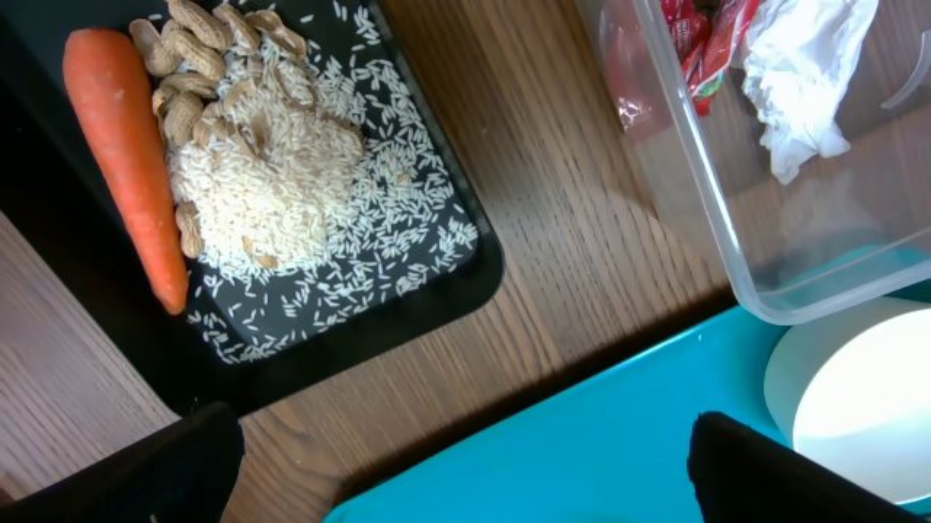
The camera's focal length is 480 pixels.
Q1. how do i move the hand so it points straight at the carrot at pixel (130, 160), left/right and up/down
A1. Left by 0.152 m and up by 0.020 m

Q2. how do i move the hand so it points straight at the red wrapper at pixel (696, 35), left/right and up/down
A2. Right by 0.100 m and up by 0.071 m

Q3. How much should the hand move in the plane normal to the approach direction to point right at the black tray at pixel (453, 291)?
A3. Left by 0.007 m and down by 0.054 m

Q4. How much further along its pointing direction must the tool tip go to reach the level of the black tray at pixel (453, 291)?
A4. About 0.152 m

